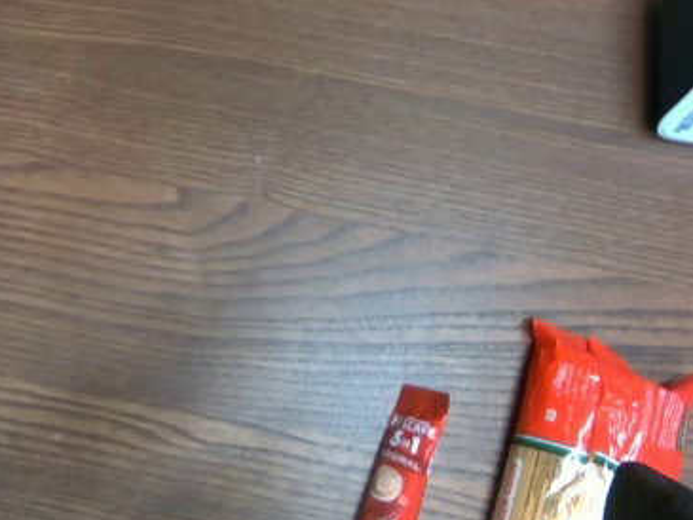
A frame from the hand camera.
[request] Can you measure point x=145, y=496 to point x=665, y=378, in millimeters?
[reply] 294 mm
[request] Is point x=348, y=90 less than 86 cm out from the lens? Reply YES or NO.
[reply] YES
